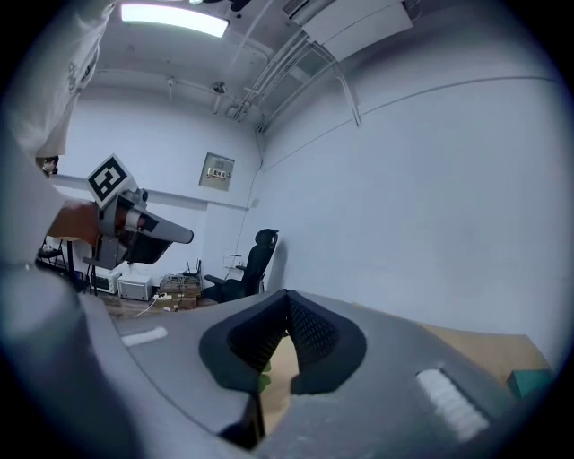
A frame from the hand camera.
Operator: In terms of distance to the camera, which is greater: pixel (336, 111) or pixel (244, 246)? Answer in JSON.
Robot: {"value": "pixel (244, 246)"}
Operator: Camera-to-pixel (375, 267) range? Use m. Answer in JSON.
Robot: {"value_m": 0.68}
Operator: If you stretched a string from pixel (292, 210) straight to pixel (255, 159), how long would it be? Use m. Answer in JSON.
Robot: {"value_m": 1.36}
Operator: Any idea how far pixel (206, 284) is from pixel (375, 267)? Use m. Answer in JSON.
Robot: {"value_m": 2.05}
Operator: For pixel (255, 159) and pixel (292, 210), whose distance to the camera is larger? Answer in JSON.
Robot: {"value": "pixel (255, 159)"}
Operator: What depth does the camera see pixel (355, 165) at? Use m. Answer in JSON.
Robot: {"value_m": 0.85}
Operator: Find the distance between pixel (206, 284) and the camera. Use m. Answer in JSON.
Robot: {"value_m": 1.71}
